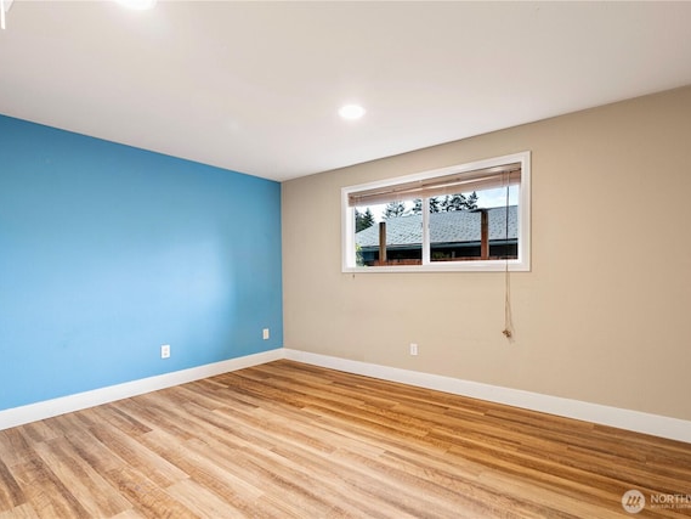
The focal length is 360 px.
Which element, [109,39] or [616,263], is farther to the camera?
[616,263]

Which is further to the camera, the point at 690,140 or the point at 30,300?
the point at 30,300

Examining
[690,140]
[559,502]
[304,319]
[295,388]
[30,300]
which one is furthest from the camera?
[304,319]

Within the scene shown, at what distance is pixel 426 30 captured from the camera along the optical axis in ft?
5.88

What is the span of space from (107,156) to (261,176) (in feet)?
5.69

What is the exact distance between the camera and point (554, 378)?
9.31 feet

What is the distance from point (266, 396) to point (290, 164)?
247 centimetres

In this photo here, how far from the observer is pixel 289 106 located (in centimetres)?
262

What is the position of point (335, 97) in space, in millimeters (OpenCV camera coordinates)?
(-68, -1125, 2492)

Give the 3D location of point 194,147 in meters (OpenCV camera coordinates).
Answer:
(-1.48, -1.09, 3.50)

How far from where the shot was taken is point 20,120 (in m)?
2.79

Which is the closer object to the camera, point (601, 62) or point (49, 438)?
point (601, 62)

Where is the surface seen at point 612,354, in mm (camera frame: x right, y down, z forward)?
(1940, 688, 2601)

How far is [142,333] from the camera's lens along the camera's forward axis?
349cm

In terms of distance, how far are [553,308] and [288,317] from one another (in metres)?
3.13

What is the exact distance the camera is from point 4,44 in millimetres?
1853

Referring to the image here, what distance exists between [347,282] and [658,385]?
2.80 m

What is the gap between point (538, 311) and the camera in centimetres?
292

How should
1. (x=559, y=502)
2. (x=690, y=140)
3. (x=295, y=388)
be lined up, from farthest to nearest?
(x=295, y=388), (x=690, y=140), (x=559, y=502)

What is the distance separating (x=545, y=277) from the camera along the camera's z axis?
114 inches

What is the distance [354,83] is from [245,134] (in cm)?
127

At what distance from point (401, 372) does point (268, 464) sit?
1.87 meters

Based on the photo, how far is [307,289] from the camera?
4.58m
